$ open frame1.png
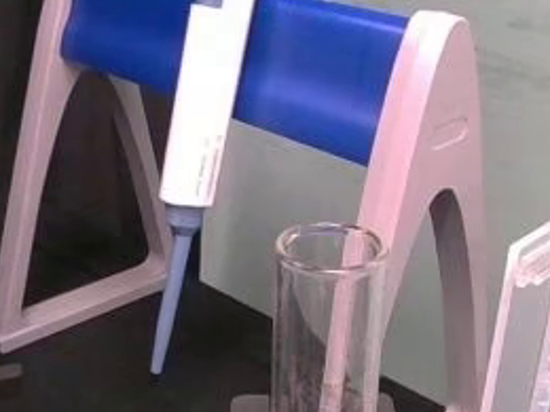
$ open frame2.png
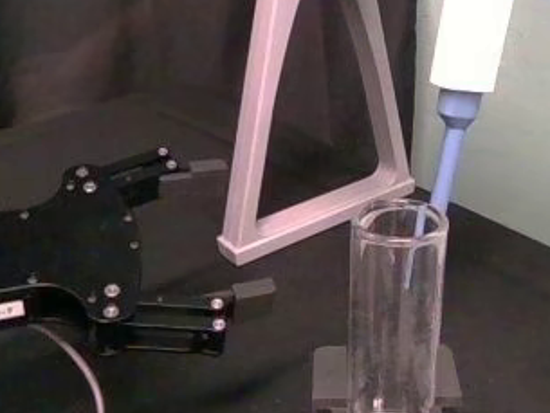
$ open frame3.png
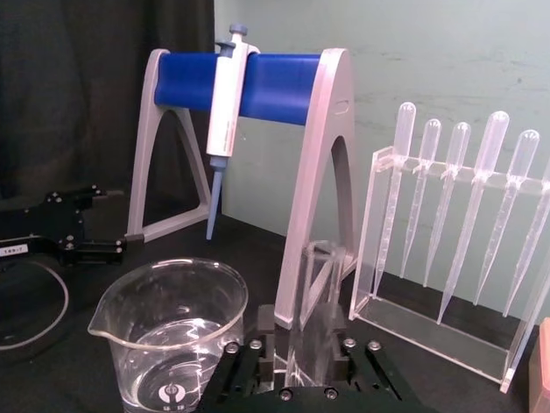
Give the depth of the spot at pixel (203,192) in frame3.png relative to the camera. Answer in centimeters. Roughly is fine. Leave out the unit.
61
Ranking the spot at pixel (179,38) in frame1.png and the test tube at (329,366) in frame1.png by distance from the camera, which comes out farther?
spot at pixel (179,38) in frame1.png
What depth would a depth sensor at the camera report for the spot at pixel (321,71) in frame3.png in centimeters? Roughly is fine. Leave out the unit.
32
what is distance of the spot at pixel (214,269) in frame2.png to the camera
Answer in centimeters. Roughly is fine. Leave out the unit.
49
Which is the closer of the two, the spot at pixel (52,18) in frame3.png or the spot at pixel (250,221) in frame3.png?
spot at pixel (52,18) in frame3.png
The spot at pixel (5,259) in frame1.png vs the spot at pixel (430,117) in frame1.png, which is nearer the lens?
spot at pixel (430,117) in frame1.png
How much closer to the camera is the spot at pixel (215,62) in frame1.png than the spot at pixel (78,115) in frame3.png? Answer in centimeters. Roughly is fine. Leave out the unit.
31
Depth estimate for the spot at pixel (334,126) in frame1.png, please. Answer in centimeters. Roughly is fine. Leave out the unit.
39
